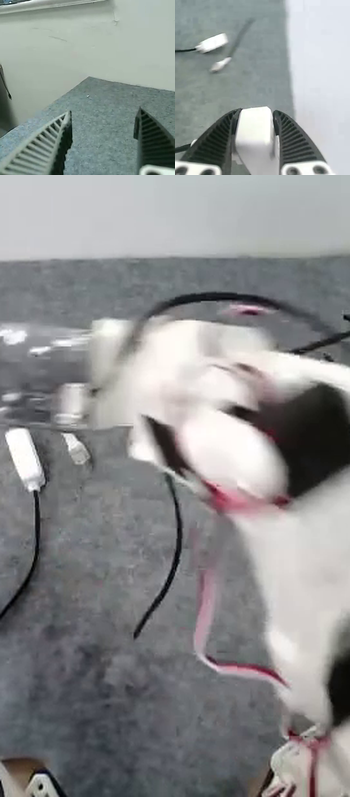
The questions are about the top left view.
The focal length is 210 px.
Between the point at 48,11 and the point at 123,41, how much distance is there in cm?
29.7

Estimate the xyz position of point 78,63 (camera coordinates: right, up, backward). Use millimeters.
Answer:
(-30, 83, -722)

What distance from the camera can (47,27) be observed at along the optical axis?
74.4 centimetres

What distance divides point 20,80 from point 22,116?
251mm

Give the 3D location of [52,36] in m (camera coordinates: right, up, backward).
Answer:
(-0.127, 0.185, -0.746)

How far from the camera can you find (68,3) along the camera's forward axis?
613 mm

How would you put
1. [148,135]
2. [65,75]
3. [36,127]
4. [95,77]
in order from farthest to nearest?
[65,75]
[95,77]
[36,127]
[148,135]

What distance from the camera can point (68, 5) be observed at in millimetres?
627

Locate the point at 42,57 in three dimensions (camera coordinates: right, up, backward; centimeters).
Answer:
(-17.9, 12.1, -83.2)

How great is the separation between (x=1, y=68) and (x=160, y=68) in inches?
32.69

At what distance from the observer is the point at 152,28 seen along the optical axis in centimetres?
51.0

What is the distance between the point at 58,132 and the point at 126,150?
31.0 cm

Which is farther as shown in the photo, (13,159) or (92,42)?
(92,42)

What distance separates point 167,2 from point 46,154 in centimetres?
47.8

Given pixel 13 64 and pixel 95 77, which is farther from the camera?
pixel 13 64

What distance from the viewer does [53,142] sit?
98mm

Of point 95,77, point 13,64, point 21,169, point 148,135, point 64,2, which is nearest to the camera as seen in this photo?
point 21,169

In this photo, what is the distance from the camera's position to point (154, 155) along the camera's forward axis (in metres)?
0.090

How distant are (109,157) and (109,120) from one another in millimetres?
113

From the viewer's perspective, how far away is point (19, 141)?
0.467 m

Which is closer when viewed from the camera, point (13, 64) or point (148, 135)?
point (148, 135)

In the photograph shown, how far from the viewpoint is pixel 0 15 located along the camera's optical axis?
89.0 cm

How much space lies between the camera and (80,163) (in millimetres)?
380
